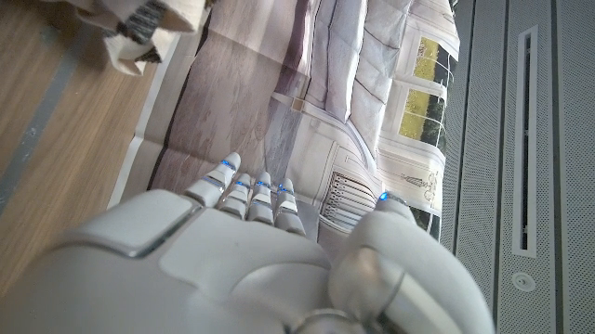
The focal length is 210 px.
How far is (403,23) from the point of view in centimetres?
69.7

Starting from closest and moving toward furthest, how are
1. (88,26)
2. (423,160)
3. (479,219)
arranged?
(88,26), (423,160), (479,219)

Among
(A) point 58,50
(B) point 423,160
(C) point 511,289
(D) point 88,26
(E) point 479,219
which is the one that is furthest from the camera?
(E) point 479,219

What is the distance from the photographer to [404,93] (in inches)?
26.69

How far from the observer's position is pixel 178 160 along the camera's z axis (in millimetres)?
406

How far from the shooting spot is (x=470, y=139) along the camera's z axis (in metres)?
1.244

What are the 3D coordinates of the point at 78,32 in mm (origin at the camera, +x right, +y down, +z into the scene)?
(-216, -131, 208)

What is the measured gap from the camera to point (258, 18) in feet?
1.444

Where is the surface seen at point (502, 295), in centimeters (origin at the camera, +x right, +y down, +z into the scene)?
(98.1, 53.7, 96.8)

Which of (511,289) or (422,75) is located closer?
(422,75)

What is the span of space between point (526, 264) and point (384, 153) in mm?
941

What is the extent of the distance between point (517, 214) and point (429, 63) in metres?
0.890

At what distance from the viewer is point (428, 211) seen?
0.642 m

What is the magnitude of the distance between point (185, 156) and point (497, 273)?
4.694ft

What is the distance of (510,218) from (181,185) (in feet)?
4.753

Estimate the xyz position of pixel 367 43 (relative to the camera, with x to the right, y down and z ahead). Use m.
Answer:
(0.239, -0.384, 0.664)

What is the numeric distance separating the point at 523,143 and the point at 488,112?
24.5 cm

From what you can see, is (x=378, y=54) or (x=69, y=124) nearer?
(x=69, y=124)

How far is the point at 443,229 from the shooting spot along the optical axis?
1.218 meters

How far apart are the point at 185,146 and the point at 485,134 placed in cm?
154.7

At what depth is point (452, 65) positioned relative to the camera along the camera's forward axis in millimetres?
722

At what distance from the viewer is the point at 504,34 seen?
49.81 inches

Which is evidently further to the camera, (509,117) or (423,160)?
(509,117)
